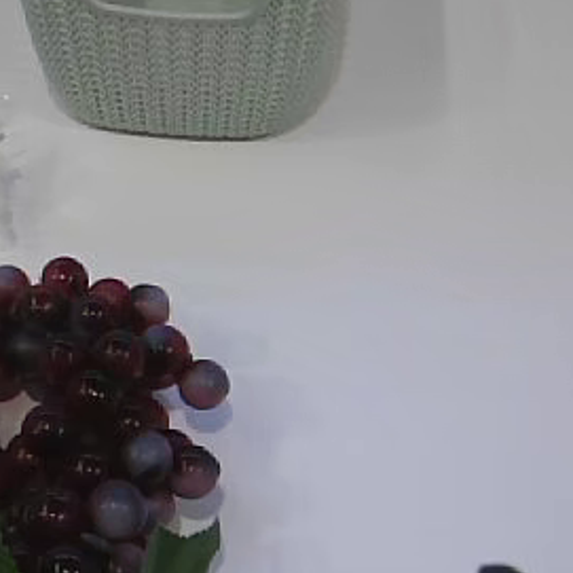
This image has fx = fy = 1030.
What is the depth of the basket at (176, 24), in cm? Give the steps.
Actual size ≈ 14.7 cm
Opposite edges: (28, 26), (345, 26)
Size in pixels = 345 - 28 = 317 px
Depth = focal length * actual size / size in pixels = 1030 * 14.7 / 317 = 47.8 cm
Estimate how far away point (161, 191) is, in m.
0.483
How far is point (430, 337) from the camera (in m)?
0.434
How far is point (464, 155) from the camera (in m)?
0.504
